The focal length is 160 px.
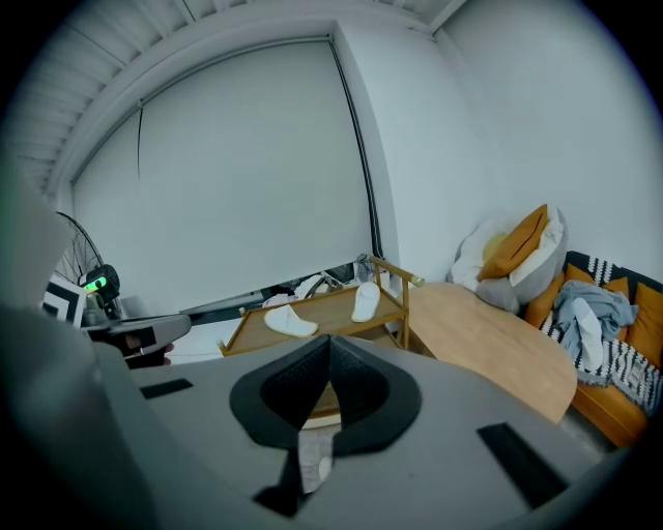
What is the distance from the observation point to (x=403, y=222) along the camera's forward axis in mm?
856

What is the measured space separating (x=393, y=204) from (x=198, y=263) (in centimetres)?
133.2

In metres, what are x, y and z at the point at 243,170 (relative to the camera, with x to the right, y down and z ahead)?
(-0.567, -0.577, 0.822)

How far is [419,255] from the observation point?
0.94 m

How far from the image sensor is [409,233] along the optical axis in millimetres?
883

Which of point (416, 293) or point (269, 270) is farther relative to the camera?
point (269, 270)

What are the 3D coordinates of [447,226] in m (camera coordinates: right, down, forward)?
(0.790, -0.245, 0.931)

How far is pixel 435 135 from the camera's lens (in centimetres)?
74.8

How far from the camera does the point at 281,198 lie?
931 millimetres

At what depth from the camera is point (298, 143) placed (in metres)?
0.86

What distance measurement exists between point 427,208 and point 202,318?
197.7 centimetres

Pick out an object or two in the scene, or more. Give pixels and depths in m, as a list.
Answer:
- straight slipper (365, 301): 0.569 m

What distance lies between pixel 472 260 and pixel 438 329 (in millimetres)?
651

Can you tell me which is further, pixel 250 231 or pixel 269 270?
pixel 269 270

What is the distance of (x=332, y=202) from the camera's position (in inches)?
40.00

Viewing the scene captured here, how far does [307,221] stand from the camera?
1.01 meters

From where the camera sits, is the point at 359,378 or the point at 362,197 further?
the point at 362,197

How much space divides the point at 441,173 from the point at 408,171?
0.926 ft
